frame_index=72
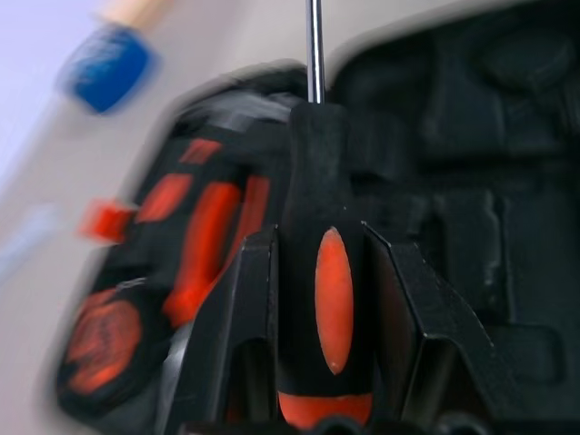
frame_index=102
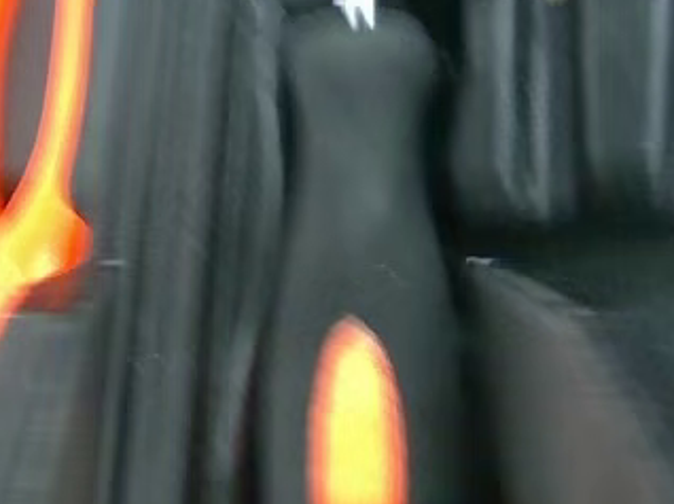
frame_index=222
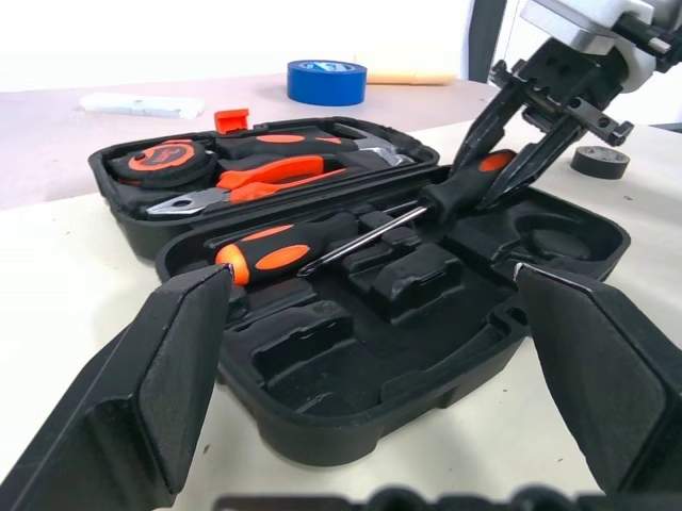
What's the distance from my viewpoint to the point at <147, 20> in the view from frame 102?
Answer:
11 centimetres
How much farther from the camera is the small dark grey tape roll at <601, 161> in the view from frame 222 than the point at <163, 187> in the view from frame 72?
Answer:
17 centimetres
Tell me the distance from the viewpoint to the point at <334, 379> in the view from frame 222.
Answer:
15 centimetres
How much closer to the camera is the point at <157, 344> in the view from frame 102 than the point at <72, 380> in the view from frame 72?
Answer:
8 centimetres
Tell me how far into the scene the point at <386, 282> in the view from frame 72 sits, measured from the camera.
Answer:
7 centimetres
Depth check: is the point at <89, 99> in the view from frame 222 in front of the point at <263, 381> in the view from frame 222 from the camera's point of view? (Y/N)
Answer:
N
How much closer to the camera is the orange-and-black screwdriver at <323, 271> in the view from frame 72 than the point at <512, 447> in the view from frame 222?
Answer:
7 centimetres
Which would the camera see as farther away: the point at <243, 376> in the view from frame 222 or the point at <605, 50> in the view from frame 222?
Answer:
the point at <605, 50> in the view from frame 222
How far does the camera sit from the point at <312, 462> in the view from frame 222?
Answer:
13 centimetres
